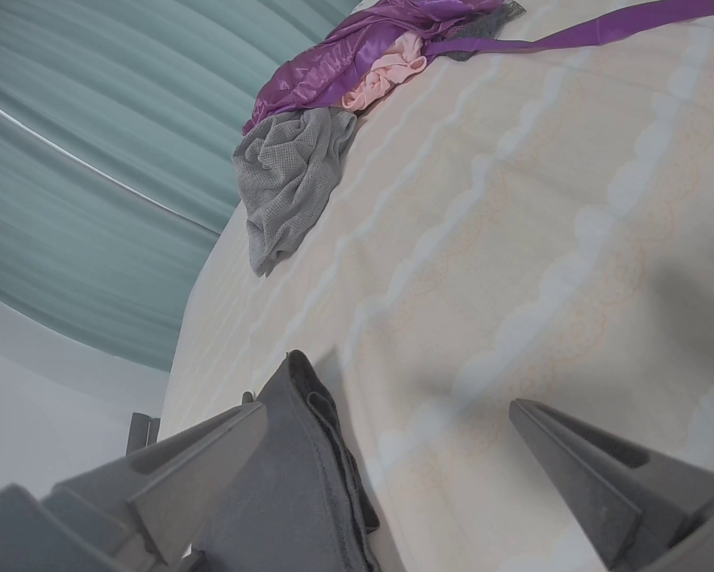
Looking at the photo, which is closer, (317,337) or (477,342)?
(477,342)

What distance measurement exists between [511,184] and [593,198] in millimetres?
45

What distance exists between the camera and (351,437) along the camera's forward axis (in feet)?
0.48

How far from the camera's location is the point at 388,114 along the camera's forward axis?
287 mm

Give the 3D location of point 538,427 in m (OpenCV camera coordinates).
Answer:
(0.055, 0.045, 0.067)

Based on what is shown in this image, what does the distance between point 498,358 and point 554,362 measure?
2.4cm

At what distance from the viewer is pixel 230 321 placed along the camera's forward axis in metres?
0.46

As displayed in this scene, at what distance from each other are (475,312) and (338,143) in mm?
293

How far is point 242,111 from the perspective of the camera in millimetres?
1187

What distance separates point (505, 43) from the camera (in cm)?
15.9

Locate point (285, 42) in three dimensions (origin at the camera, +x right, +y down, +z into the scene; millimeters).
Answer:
(-377, -1179, 1025)

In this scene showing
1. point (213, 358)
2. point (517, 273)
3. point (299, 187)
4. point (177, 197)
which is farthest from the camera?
point (177, 197)

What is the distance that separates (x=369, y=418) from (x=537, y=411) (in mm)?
93

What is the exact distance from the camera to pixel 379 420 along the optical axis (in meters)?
0.14

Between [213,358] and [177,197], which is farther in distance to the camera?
[177,197]

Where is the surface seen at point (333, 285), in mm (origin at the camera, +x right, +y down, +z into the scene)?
(-20, -1, 226)

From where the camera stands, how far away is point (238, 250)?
65.5 cm

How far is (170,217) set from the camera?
56.30 inches

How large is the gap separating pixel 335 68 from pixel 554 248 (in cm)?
36.7

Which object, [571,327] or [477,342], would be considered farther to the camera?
[477,342]

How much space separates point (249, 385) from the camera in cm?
29.1

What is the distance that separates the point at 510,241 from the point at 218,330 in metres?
0.54

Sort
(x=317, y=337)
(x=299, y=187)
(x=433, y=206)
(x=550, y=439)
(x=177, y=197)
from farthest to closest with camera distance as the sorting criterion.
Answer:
1. (x=177, y=197)
2. (x=299, y=187)
3. (x=317, y=337)
4. (x=433, y=206)
5. (x=550, y=439)
